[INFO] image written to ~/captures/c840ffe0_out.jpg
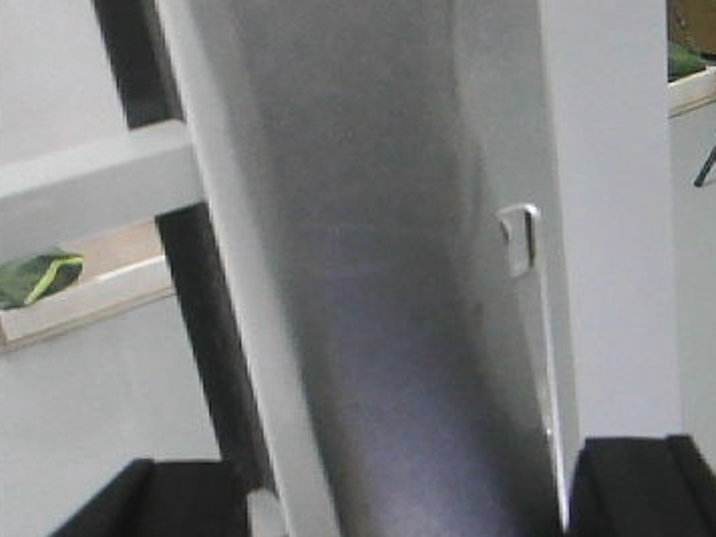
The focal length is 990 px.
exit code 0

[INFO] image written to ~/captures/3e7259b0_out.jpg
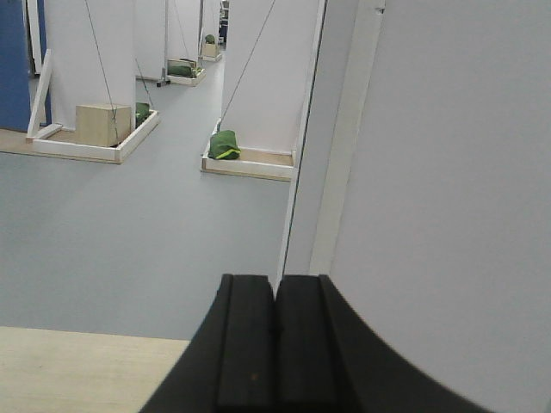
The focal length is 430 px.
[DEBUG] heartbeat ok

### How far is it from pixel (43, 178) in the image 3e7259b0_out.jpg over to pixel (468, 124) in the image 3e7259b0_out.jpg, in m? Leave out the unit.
2.330

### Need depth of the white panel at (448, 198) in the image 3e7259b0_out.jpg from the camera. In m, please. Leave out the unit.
0.535

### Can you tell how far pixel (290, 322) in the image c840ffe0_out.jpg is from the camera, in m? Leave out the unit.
0.112

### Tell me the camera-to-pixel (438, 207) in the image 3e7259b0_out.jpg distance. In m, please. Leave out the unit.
0.539

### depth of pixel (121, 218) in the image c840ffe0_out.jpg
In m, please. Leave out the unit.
0.212

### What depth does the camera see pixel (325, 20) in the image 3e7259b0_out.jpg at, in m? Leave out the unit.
0.433

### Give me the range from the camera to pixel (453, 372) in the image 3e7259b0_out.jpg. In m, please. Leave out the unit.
0.636

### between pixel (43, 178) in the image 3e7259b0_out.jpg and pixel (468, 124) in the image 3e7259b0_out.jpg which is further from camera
pixel (43, 178) in the image 3e7259b0_out.jpg

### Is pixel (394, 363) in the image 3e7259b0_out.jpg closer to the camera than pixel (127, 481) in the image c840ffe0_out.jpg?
Yes

